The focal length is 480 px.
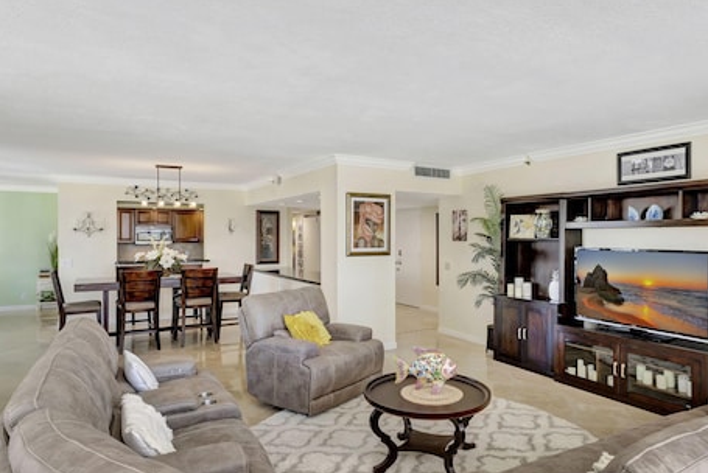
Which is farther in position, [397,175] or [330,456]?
[397,175]

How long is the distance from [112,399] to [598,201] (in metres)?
4.64

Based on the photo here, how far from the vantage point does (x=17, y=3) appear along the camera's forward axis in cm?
218

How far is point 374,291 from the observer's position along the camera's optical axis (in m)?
6.33

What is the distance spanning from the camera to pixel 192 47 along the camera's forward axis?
8.58 ft

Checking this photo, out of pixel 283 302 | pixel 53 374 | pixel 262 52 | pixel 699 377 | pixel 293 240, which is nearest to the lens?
pixel 53 374

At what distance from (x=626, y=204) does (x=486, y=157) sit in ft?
5.95

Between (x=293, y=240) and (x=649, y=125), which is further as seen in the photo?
(x=293, y=240)

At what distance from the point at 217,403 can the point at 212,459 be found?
1019 millimetres

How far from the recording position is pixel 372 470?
3110 mm

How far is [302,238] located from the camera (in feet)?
41.9

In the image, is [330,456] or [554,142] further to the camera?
[554,142]

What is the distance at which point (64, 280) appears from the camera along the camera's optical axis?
8.31 metres

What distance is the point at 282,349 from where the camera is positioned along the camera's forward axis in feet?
13.6

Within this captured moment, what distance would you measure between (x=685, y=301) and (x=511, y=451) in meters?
2.12

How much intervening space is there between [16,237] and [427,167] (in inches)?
327

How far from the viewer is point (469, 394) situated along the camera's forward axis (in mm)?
3252

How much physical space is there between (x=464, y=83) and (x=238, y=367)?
4064 millimetres

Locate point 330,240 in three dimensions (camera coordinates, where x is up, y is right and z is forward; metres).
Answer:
(-0.05, -0.29, 6.20)

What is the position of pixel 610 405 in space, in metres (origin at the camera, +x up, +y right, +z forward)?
(-1.53, 2.34, 4.20)

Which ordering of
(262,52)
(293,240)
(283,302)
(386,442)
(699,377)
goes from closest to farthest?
(262,52) → (386,442) → (699,377) → (283,302) → (293,240)

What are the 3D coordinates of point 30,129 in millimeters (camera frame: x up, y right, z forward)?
(1007, -3040, 4737)

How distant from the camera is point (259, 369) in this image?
14.2ft
